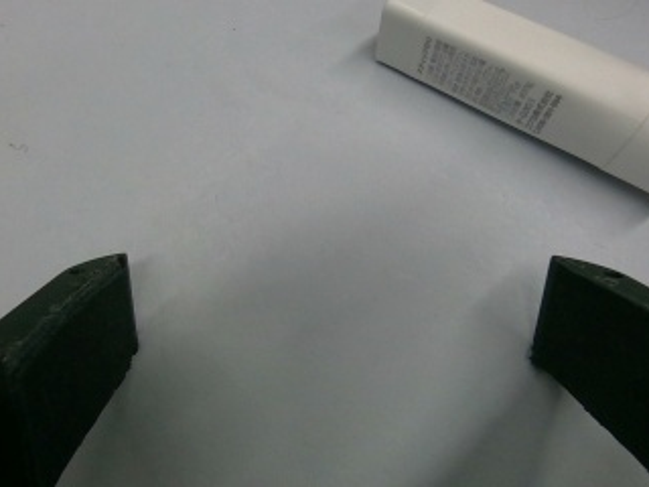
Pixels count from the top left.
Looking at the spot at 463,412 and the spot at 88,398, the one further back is the spot at 463,412.
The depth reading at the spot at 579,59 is 4.5 inches.
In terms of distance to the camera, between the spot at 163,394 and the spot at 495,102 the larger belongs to the spot at 495,102.
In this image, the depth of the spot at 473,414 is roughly 3.8 inches.
